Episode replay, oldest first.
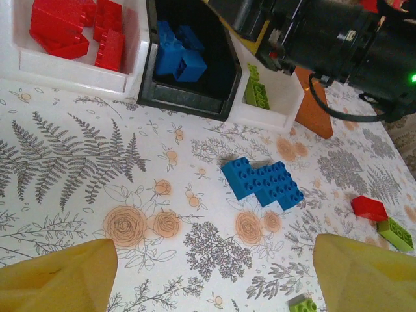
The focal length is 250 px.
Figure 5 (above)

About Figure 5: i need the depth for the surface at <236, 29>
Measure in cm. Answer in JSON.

{"estimate_cm": 20.2}

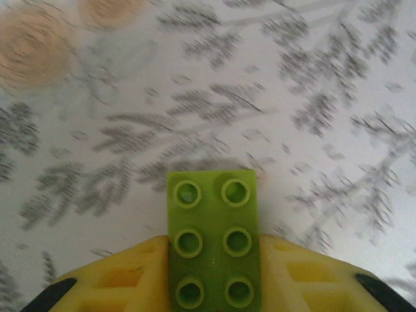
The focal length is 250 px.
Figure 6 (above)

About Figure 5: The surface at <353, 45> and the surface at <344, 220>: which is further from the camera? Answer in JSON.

{"estimate": "surface at <344, 220>"}

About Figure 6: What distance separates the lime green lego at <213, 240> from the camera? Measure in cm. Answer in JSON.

{"estimate_cm": 8.6}

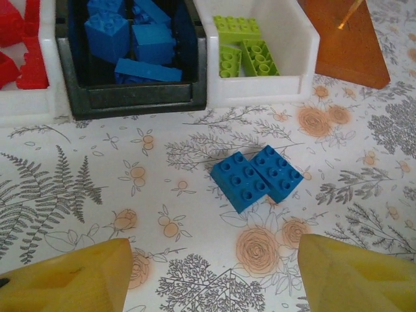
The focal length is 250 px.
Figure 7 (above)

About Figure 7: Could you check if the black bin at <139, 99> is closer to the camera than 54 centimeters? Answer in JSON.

{"estimate": true}

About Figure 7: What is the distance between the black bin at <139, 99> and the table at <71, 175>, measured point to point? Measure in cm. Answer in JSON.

{"estimate_cm": 9.0}

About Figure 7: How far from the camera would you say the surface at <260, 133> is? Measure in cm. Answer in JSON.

{"estimate_cm": 28.3}

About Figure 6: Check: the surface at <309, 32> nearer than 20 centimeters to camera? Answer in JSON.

{"estimate": true}

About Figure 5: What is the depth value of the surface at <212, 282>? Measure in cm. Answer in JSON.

{"estimate_cm": 25.3}

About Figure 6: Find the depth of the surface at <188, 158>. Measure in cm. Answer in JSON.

{"estimate_cm": 10.1}

